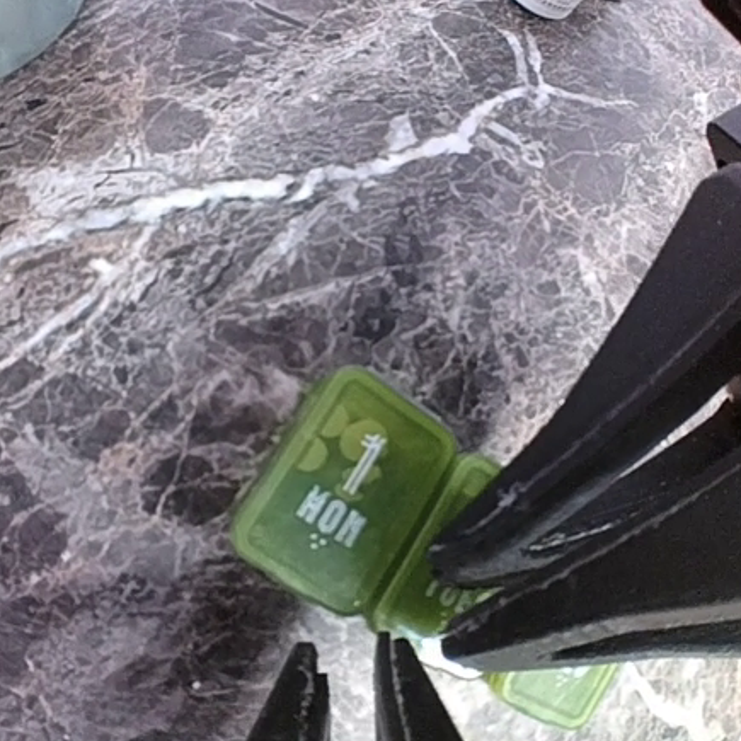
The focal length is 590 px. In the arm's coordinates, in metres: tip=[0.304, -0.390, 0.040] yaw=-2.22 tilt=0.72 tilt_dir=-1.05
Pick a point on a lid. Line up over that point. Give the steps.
Lid: at (341, 499)
Spot straight below the gripper: (314, 632)
Offset right in the image: about -0.001 m
Offset up in the image: about 0.029 m
Image right, in the arm's axes = (cos(yaw), sin(yaw)) = (cos(-2.22), sin(-2.22)) = (-0.605, -0.797)
Image up, in the arm's axes = (-sin(yaw), cos(yaw)) = (0.797, -0.605)
Move = offset right * image right + offset up * image up = -0.001 * (-0.605, -0.797) + 0.029 * (0.797, -0.605) = (0.024, -0.017) m
Goal = tip + move = (0.304, -0.390) + (0.024, -0.017) = (0.328, -0.407) m
Distance to move = sqrt(0.024^2 + (-0.017)^2) = 0.029 m
Lined up before the move (within 0.02 m)? 0.029 >= 0.02, so no
